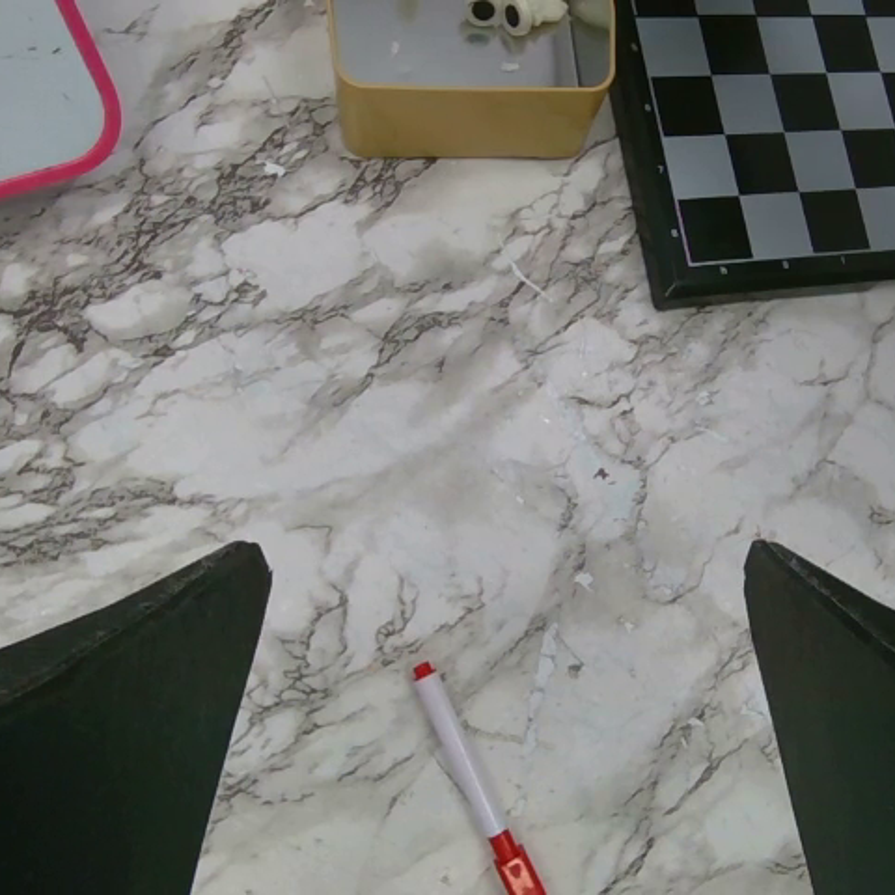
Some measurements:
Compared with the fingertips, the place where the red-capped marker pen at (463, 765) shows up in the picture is lower.
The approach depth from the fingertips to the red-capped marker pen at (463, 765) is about 0.029 meters.
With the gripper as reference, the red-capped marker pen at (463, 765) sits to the left.
